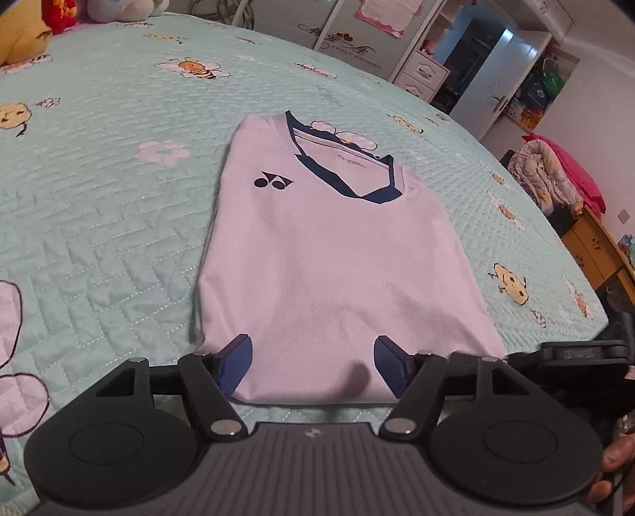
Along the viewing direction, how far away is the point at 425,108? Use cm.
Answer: That's 122.2 cm.
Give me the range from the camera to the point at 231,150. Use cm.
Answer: Close to 26.9 cm.
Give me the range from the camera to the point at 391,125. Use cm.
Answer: 64.1 cm from the camera.
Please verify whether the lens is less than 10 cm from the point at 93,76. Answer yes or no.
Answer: No.
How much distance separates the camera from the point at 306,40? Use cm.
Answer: Depth: 177.7 cm.
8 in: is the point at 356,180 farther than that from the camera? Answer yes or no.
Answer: Yes.
